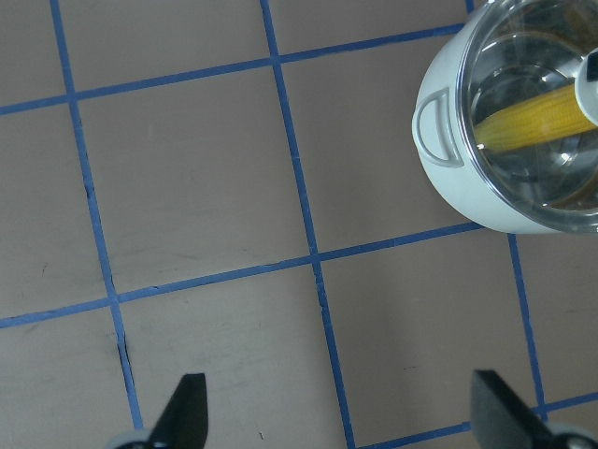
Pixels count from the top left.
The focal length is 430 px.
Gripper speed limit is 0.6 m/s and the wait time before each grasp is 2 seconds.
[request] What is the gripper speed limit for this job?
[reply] The gripper speed limit is 0.6 m/s.
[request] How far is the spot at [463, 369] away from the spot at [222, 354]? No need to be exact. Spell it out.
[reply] twenty-nine centimetres
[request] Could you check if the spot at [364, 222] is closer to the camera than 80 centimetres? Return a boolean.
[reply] true
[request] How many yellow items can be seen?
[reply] There is one yellow item in view.
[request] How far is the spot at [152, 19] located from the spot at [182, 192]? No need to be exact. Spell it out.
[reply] twenty centimetres
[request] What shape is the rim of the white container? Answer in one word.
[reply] Round
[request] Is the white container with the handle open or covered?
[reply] Open at the top
